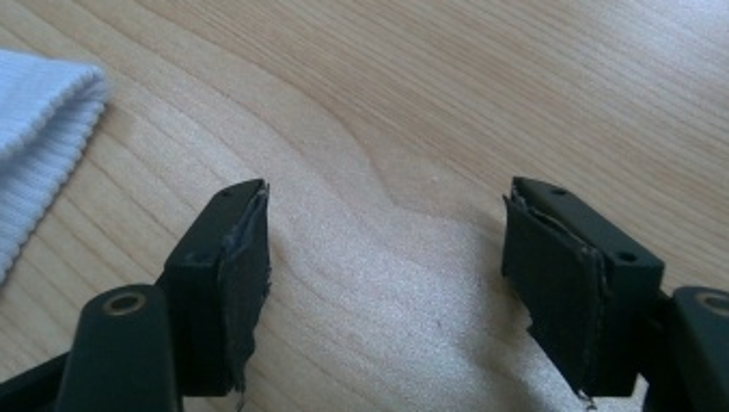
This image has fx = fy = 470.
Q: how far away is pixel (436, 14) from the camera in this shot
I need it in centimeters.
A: 14.0 centimetres
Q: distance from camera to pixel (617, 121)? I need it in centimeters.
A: 12.7 centimetres
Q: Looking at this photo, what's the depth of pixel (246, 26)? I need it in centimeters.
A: 13.7 centimetres
